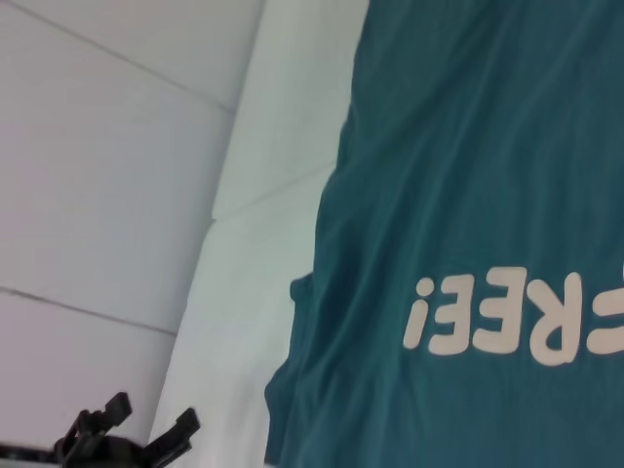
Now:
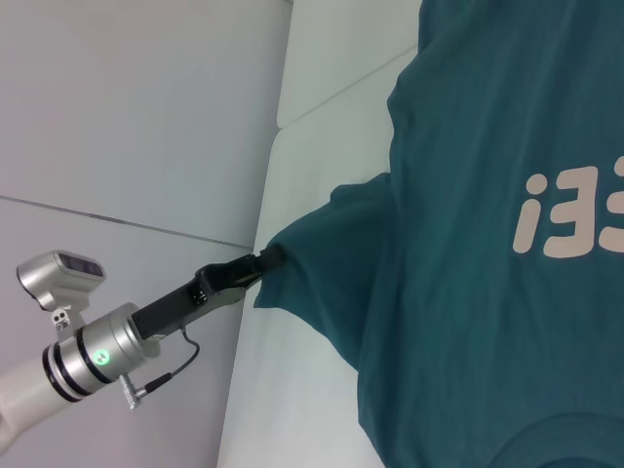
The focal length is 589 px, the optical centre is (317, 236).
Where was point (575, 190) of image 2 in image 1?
[455, 295]
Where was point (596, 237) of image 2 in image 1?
[470, 337]
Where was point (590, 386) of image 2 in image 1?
out of view
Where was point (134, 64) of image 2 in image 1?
[76, 148]
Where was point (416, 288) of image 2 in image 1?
[319, 379]
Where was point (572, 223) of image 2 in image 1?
[452, 324]
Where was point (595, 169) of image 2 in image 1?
[472, 277]
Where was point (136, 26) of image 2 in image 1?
[84, 114]
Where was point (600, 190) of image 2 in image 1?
[474, 296]
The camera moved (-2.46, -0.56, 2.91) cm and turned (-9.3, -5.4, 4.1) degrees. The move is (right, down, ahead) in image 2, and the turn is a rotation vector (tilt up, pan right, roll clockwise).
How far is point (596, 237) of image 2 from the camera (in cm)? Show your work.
Same point in image 1: (470, 337)
Lens distortion: small
With the camera's turn undone = (470, 337) rotated by (9.3, 5.4, -4.1) degrees = (532, 229)
Parallax in x = 532 - 596 = -64 px
Pixels from centre = 532 - 317 = 215 px
Depth = (focal length * move right - pixels from centre * move ahead) / parallax = (589 * (-2.46) - 215 * 2.91) / (-64) = (-1448.94 - 625.65) / (-64) = -2074.59 / (-64) = 32.4 cm
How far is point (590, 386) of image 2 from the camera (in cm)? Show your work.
Same point in image 1: out of view, so can't triangulate
Depth by eye ≈ 31.9 cm
